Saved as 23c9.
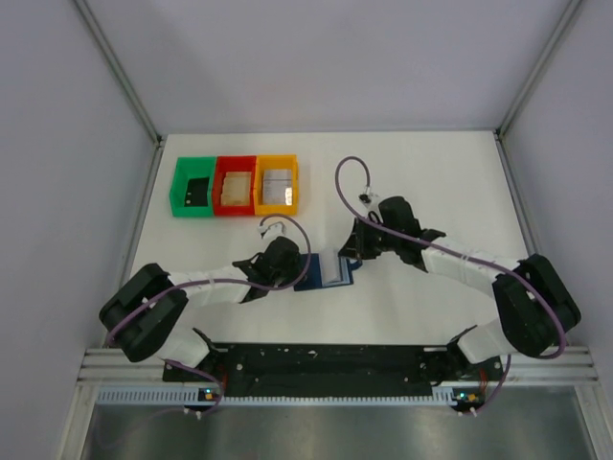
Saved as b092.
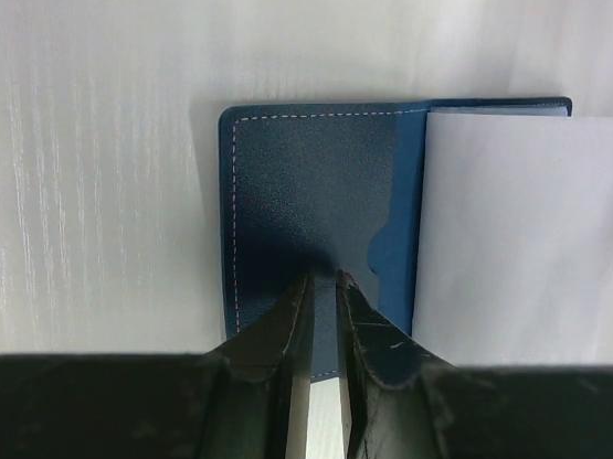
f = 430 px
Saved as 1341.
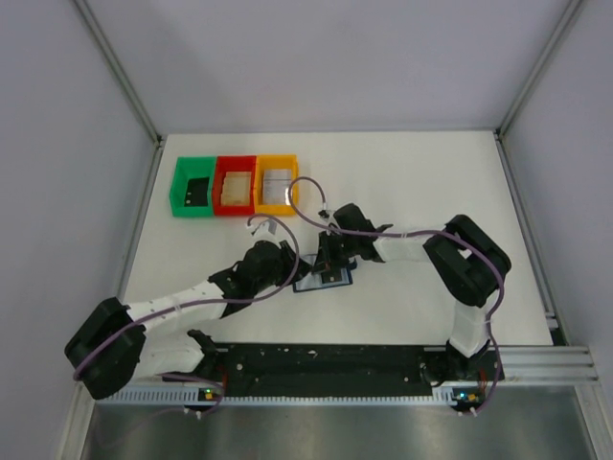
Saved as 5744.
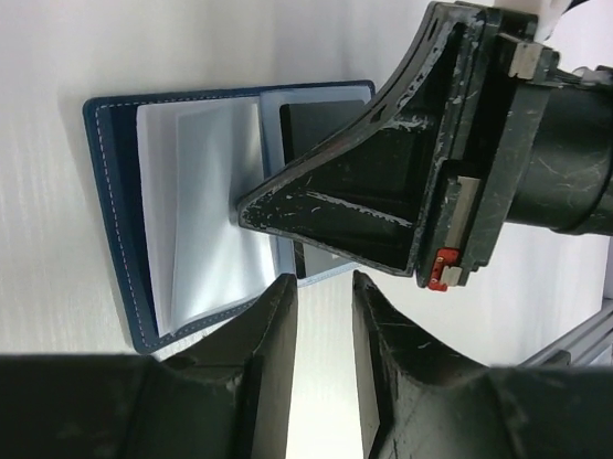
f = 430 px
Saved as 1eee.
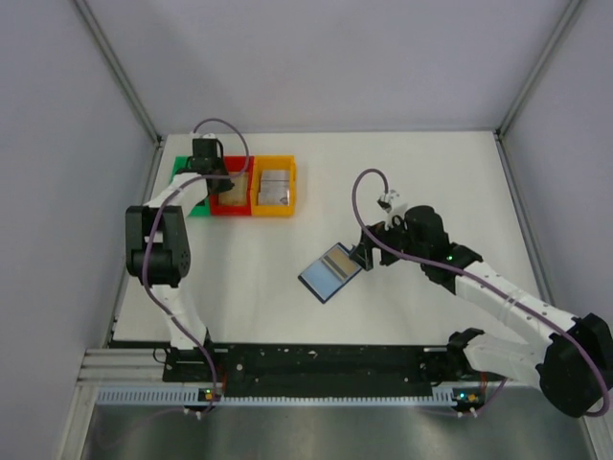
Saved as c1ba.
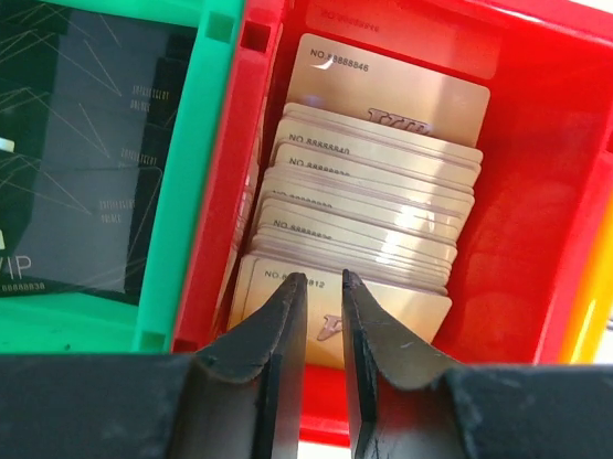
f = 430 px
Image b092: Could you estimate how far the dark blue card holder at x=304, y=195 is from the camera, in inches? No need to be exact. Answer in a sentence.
It's 5 inches away.
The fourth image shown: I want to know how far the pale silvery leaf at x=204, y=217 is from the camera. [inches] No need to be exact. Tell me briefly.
Depth: 8 inches.
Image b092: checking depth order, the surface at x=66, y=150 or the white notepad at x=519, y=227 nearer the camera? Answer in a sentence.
Pretty sure it's the surface at x=66, y=150.
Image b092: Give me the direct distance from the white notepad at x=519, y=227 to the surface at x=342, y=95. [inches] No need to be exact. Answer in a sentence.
I get 3 inches.
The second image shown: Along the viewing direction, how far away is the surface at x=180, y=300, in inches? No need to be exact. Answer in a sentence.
It's about 5 inches away.
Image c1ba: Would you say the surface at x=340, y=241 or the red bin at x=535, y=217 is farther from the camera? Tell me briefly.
The surface at x=340, y=241, by depth.
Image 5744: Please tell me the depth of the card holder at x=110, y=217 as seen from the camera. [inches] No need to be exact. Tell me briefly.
Depth: 7 inches.
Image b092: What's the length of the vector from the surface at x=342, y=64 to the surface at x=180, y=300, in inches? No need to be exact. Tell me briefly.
Best guess: 4 inches.
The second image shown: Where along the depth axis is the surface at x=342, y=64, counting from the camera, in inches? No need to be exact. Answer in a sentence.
That's 5 inches.
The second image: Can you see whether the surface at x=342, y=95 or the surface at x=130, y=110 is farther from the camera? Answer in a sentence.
The more distant is the surface at x=342, y=95.
